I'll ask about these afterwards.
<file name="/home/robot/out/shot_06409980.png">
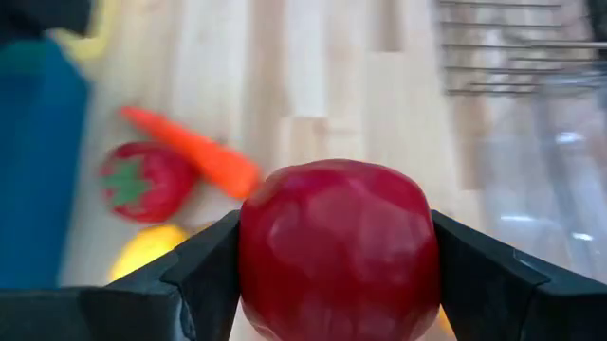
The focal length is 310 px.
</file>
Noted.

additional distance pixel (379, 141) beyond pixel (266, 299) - 23 cm.
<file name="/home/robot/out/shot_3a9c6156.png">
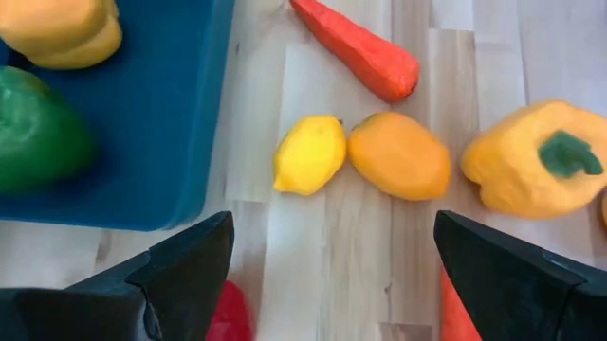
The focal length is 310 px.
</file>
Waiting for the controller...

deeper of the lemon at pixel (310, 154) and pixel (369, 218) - Pixel (369, 218).
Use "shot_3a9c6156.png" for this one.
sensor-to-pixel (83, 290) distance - 6 cm.
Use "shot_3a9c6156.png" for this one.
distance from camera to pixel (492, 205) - 23 cm.
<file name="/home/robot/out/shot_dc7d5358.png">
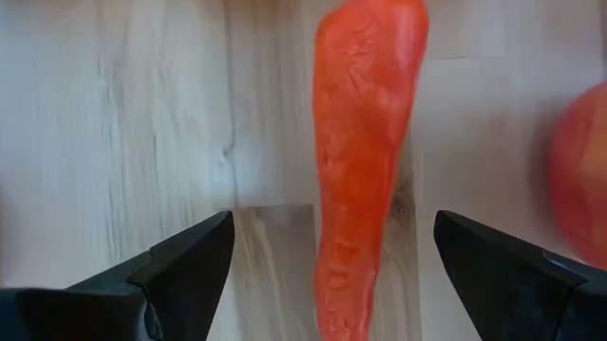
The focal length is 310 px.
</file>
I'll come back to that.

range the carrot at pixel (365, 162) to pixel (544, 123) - 9 cm.
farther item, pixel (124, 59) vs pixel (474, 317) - Pixel (124, 59).
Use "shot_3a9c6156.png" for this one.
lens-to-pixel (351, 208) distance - 25 cm.
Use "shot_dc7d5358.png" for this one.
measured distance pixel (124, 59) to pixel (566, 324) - 17 cm.
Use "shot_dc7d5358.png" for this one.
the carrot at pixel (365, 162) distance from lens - 10 cm.
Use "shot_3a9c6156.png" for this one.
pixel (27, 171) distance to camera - 19 cm.
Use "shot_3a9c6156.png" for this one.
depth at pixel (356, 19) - 29 cm.
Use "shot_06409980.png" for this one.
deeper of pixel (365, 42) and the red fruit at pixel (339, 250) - Pixel (365, 42).
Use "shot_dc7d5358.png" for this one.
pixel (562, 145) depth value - 11 cm.
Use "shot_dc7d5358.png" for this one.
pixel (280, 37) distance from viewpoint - 13 cm.
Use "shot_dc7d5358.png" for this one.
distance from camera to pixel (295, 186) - 13 cm.
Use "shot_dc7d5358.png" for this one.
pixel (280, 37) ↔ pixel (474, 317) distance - 12 cm.
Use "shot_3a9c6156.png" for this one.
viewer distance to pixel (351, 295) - 23 cm.
